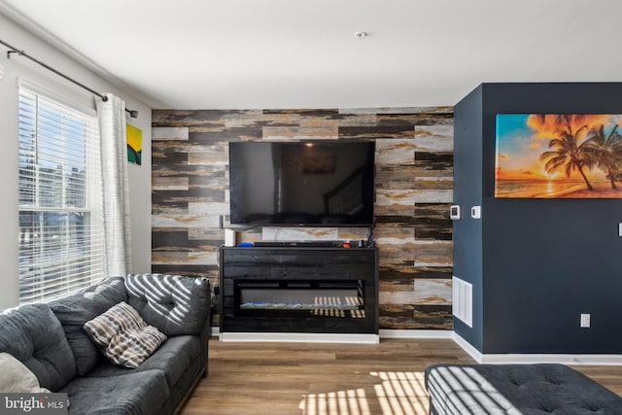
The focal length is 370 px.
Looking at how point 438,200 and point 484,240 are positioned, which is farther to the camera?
point 438,200

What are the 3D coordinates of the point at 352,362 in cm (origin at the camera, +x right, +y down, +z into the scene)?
(39, 146, 353)

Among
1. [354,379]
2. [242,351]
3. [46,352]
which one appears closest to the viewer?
[46,352]

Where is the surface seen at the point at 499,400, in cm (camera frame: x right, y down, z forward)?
(94, 97, 187)

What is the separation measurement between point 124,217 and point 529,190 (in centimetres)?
377

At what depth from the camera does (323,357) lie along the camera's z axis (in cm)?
365

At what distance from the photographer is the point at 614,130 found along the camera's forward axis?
3455 mm

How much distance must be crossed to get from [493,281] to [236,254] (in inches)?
104

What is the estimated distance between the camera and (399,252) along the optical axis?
14.2 feet

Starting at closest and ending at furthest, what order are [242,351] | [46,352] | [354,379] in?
[46,352] → [354,379] → [242,351]

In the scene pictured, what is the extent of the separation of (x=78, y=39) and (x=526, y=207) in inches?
158

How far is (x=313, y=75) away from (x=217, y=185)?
5.99 feet

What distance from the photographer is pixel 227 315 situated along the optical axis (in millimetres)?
4145

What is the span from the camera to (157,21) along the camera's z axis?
2434 millimetres

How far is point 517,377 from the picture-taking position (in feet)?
7.07

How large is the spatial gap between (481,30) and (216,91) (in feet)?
8.21

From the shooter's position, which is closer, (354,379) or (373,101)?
(354,379)

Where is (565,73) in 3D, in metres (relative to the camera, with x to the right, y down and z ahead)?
(2.26, -1.19, 3.31)

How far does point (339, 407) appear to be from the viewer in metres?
2.70

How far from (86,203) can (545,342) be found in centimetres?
441

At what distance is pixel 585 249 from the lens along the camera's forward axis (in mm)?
3494

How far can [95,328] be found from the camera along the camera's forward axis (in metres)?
2.32

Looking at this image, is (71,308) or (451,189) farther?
(451,189)
